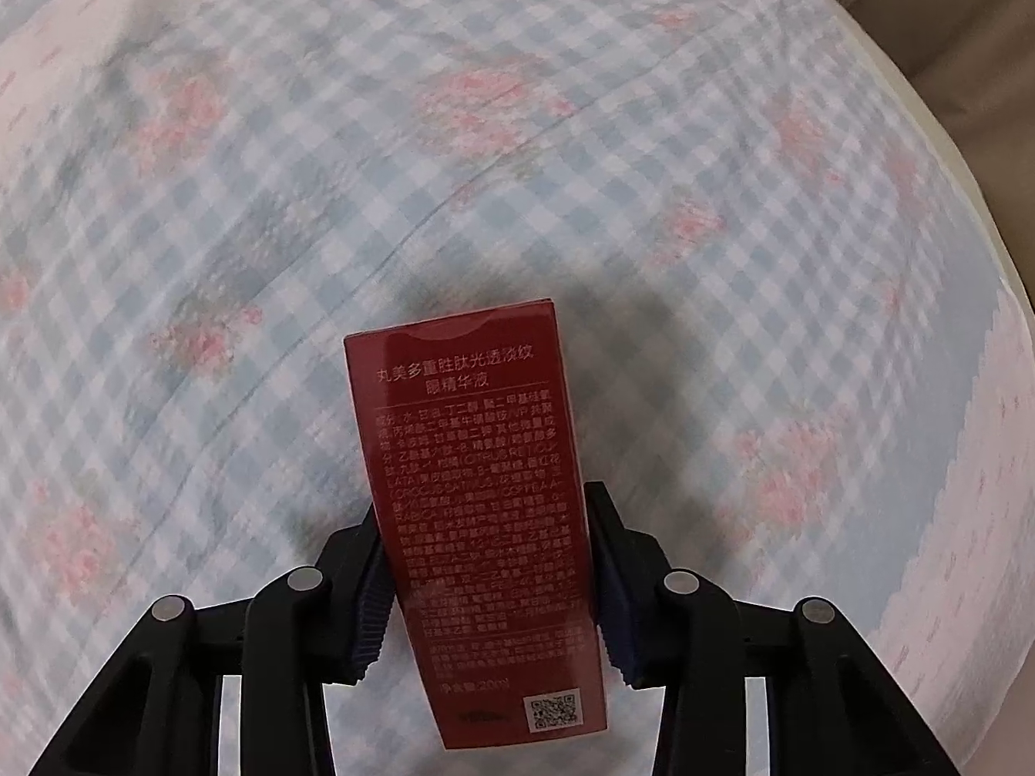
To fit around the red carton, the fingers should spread 4 cm.
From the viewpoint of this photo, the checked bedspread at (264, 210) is 12 cm away.
